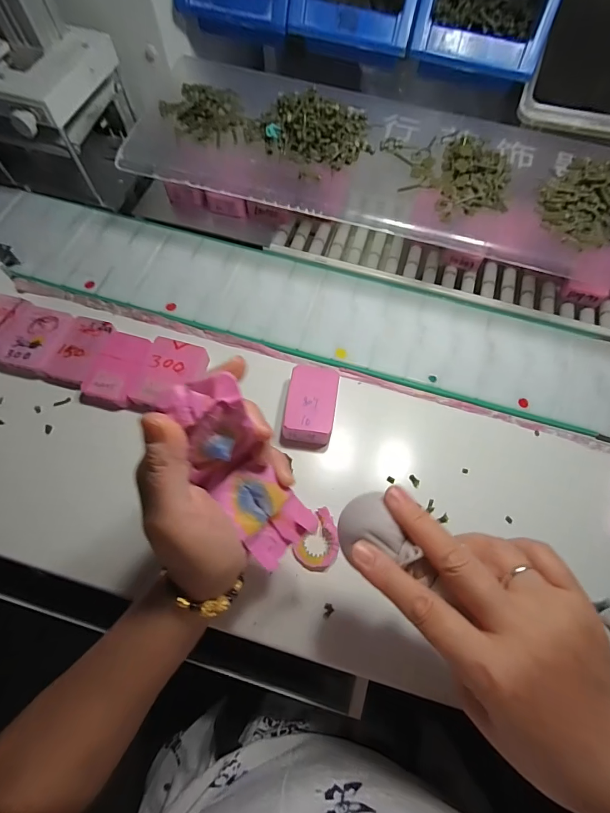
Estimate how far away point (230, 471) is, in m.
0.216
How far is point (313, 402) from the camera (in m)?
0.356
